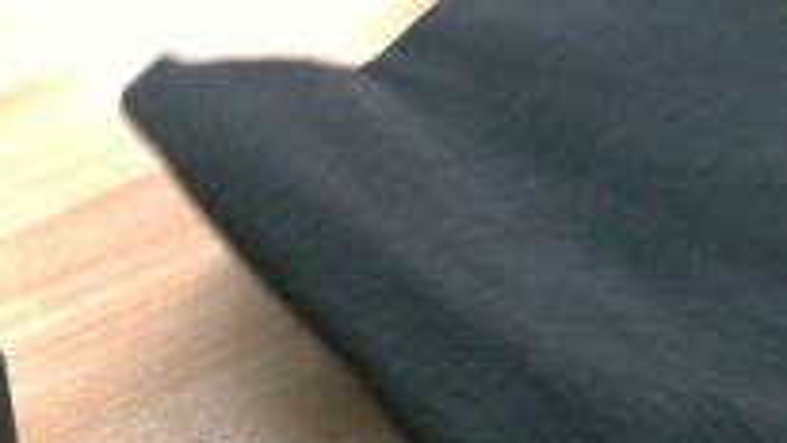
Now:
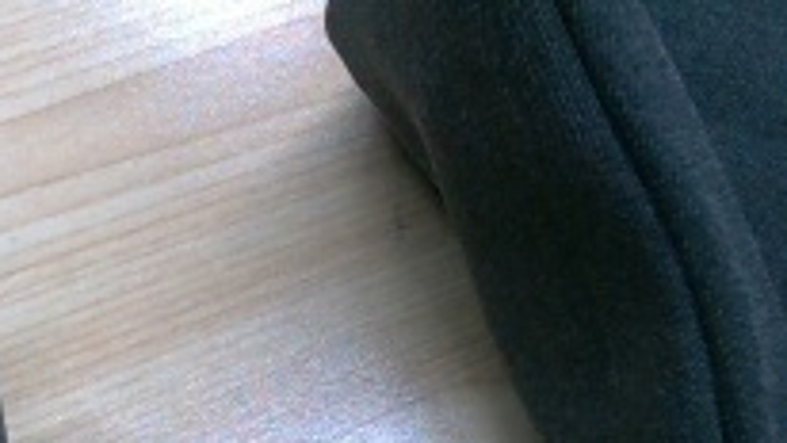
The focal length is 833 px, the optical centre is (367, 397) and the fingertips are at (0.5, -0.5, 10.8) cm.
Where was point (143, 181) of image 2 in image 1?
[120, 276]
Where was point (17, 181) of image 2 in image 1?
[23, 283]
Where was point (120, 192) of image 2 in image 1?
[103, 286]
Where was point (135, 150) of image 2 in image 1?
[114, 252]
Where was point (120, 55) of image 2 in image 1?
[100, 175]
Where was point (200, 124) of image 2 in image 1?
[164, 226]
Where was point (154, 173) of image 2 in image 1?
[129, 269]
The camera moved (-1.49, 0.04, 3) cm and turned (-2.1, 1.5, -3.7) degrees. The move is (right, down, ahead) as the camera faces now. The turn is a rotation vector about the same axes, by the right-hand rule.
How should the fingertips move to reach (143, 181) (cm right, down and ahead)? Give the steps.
Same point in image 1: (120, 276)
Lens distortion: small
Without the rotation = (120, 276) rotated by (2.1, -1.5, 3.7) degrees = (104, 227)
Disparity in y = 227 - 181 = 46 px
Pixels from centre = 227 - 397 = -170 px
Depth = (focal length * move down - pixels from centre * move ahead) / disparity = (833 * 0.04 - (-170) * 3) / 46 = (33.32 - (-510)) / 46 = 543.32 / 46 = 11.8 cm
Right of the camera = (x - centre x) * depth / focal length = (143 - 367) * 11.8 / 833 = -3.2 cm
Down from the camera = (y - centre y) * depth / focal length = (181 - 397) * 11.8 / 833 = -3.1 cm
From the fingertips = (right, down, depth) - fingertips = (-3.2, -3.1, 11.8) - (0.5, -0.5, 10.8) = (-3.7, -2.6, 1.0) cm
Between the fingers? no
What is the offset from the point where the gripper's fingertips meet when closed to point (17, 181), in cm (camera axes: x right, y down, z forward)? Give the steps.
Same point in image 1: (23, 283)
Lens distortion: small
Without the rotation = (23, 283) rotated by (2.1, -1.5, 3.7) degrees = (4, 227)
Disparity in y = 227 - 181 = 46 px
Pixels from centre = 227 - 397 = -170 px
Depth = (focal length * move down - pixels from centre * move ahead) / disparity = (833 * 0.04 - (-170) * 3) / 46 = (33.32 - (-510)) / 46 = 543.32 / 46 = 11.8 cm
Right of the camera = (x - centre x) * depth / focal length = (17 - 367) * 11.8 / 833 = -5.0 cm
Down from the camera = (y - centre y) * depth / focal length = (181 - 397) * 11.8 / 833 = -3.1 cm
From the fingertips = (right, down, depth) - fingertips = (-5.0, -3.1, 11.8) - (0.5, -0.5, 10.8) = (-5.5, -2.6, 1.0) cm
Between the fingers? no
